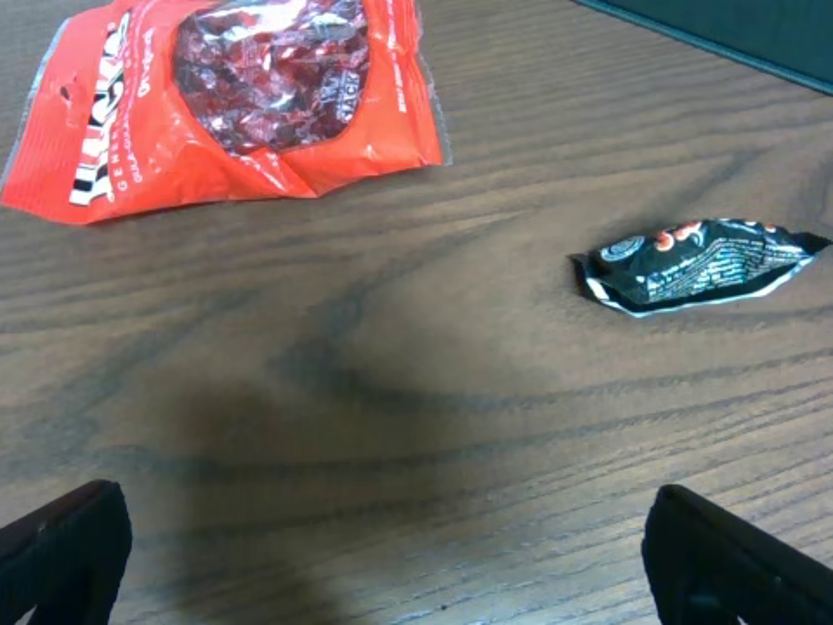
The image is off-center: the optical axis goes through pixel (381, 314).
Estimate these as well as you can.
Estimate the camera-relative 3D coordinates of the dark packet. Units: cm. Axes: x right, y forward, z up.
11.7, 19.5, 1.8
